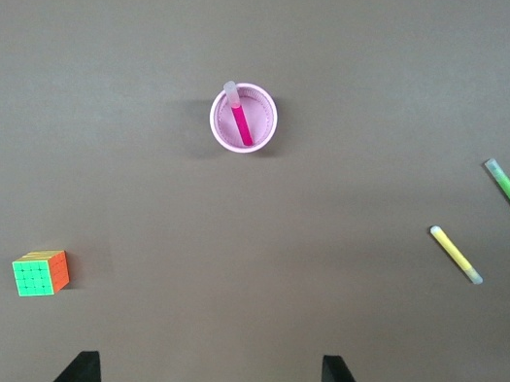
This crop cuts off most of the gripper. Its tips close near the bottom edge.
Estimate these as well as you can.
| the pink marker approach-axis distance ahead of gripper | 0.34 m |
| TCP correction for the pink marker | 0.00 m to the right; 0.22 m up |
